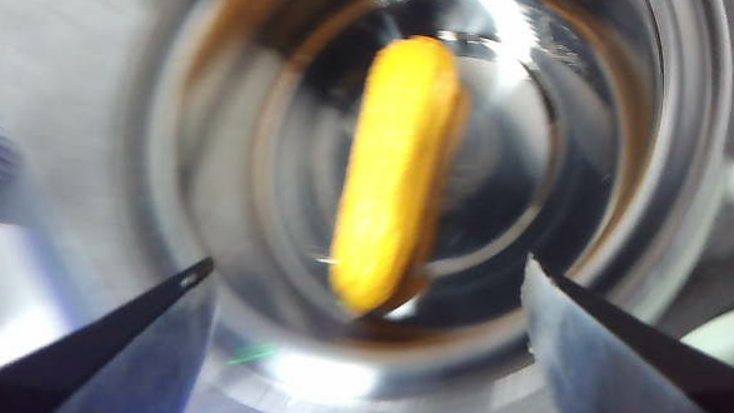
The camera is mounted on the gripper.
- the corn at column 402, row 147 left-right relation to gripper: right
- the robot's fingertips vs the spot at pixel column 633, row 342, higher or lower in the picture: higher
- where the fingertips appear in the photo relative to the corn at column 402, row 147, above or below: below
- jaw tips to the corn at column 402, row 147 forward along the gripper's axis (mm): 109
